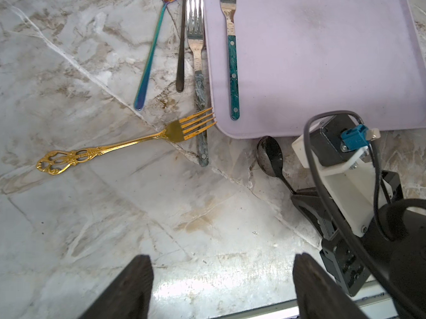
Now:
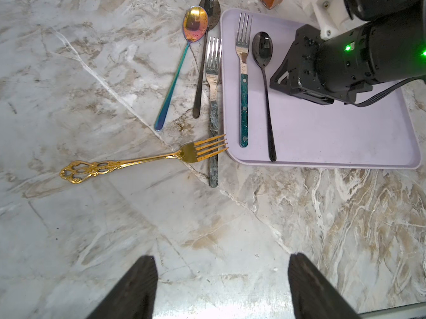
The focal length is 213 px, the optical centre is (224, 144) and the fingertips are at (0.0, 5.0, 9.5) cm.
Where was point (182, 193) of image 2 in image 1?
[171, 175]
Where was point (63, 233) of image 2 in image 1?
[49, 227]
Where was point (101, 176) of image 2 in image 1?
[81, 165]
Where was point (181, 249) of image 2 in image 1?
[174, 233]
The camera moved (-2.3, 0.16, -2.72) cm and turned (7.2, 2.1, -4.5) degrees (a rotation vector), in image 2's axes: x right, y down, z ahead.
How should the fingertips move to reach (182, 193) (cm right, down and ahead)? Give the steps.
In image 1: (171, 175)
Lens distortion: small
Corrected for the turn = (171, 175) rotated by (-7.2, -2.1, 4.5) degrees = (158, 199)
Parallax in x = 158 - 182 = -24 px
Pixels from centre = 158 - 224 = -66 px
Depth = (focal length × move right - pixels from centre × move ahead) / parallax = (213 × (-2.3) - (-66) × (-2.72)) / (-24) = (-489.9 - 179.52) / (-24) = -669.42 / (-24) = 27.9 cm
Right of the camera ≈ -5.5 cm
Down from the camera ≈ 6.0 cm
From the fingertips = (right, down, depth) - fingertips = (-5.5, 6.0, 27.9) - (0.0, 5.0, 9.5) = (-5.5, 1.0, 18.4) cm
Would closing now pinch that exact spot? no
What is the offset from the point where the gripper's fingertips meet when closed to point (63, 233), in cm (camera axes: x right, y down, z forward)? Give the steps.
In image 1: (49, 227)
Lens distortion: small
Corrected for the turn = (49, 227) rotated by (-7.2, -2.1, 4.5) degrees = (17, 247)
Parallax in x = 17 - 63 = -46 px
Pixels from centre = 17 - 224 = -207 px
Depth = (focal length × move right - pixels from centre × move ahead) / parallax = (213 × (-2.3) - (-207) × (-2.72)) / (-46) = (-489.9 - 563.04) / (-46) = -1052.94 / (-46) = 22.9 cm
Right of the camera ≈ -17.4 cm
Down from the camera ≈ 9.0 cm
From the fingertips = (right, down, depth) - fingertips = (-17.4, 9.0, 22.9) - (0.0, 5.0, 9.5) = (-17.4, 4.0, 13.4) cm
Would closing now pinch that exact spot? no
